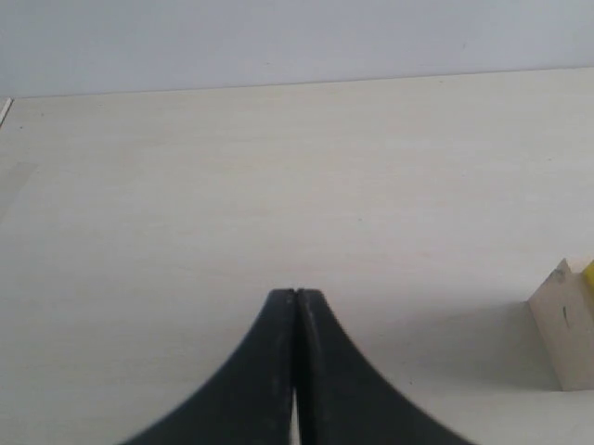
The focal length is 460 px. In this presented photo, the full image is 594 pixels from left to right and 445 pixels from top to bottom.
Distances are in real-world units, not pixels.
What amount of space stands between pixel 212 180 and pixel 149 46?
193 millimetres

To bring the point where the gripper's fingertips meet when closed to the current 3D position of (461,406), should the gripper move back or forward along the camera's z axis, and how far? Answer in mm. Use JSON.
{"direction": "forward", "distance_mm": 254}

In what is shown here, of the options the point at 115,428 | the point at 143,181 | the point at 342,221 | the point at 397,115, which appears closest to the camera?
the point at 115,428

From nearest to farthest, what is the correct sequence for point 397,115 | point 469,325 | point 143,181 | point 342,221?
point 469,325 → point 342,221 → point 143,181 → point 397,115

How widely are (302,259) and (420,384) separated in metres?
0.157

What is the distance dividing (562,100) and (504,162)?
0.145m

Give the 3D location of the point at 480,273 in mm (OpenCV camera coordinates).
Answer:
(179, 70, 446)

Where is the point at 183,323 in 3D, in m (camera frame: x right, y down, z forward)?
(-0.104, 0.112, 0.425)

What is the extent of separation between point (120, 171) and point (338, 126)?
0.271 metres

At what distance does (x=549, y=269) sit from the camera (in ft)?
1.463

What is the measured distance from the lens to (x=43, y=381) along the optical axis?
398mm

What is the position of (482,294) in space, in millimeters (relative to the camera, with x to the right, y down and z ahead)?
(175, 87, 432)

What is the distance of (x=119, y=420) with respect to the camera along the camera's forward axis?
0.377 metres

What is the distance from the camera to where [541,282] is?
1.437 ft

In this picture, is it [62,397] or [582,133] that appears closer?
[62,397]

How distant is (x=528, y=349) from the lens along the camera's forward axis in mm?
400

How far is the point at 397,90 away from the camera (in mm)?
616

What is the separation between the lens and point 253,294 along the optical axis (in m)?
0.441

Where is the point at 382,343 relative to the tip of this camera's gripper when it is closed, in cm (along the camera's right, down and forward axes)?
(7.6, 9.4, 28.8)

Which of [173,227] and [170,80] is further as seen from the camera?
[170,80]

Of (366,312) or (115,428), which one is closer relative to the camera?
(115,428)

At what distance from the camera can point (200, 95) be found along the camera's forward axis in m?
0.624

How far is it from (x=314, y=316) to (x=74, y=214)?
477 millimetres

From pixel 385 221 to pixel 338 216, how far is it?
0.165ft

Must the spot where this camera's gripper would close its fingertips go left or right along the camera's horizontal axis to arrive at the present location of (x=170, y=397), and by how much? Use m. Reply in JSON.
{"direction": "left", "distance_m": 0.106}

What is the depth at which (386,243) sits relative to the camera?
47.0cm

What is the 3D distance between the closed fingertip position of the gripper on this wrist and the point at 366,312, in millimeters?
320
